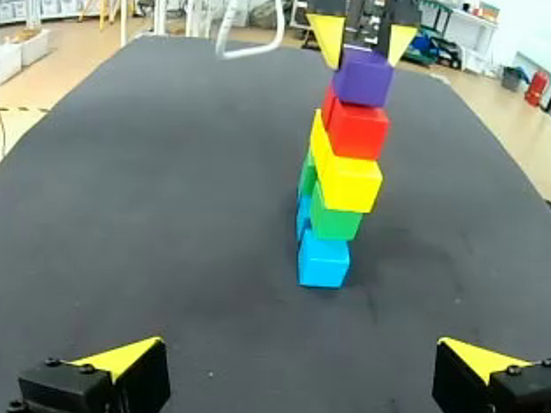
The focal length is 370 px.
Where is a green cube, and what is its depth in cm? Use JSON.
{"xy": [332, 225], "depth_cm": 25.4}
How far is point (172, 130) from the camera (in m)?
0.392
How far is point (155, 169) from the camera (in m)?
0.335
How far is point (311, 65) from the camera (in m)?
0.643
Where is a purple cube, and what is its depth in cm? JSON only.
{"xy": [364, 78], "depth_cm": 22.2}
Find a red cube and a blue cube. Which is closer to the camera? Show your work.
Red cube: pixel (357, 129), depth ≈ 22.8 cm
Blue cube: pixel (325, 260), depth ≈ 25.2 cm
Depths: 22.8 < 25.2
Closer to the camera: red cube
